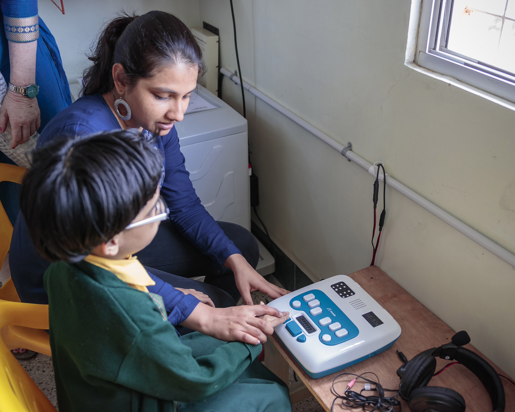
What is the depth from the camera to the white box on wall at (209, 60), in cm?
190.0
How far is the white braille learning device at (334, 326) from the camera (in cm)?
98.0
